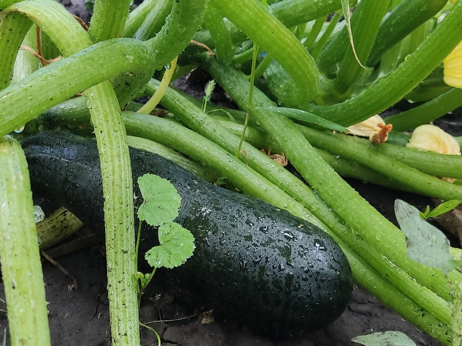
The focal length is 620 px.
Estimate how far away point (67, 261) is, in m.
0.49
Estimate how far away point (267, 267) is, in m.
0.40
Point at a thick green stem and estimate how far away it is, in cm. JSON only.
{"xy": [115, 231], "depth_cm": 33.8}
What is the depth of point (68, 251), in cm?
48.9
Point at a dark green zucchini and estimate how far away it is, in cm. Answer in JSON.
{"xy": [225, 233], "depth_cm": 41.1}
